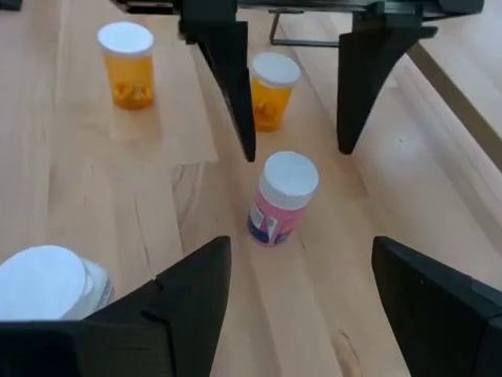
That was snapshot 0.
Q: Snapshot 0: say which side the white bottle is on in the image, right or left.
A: left
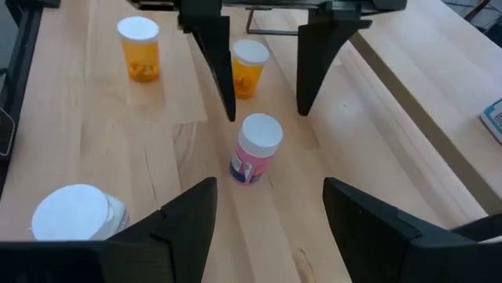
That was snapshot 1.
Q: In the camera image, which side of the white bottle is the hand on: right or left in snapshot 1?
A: right
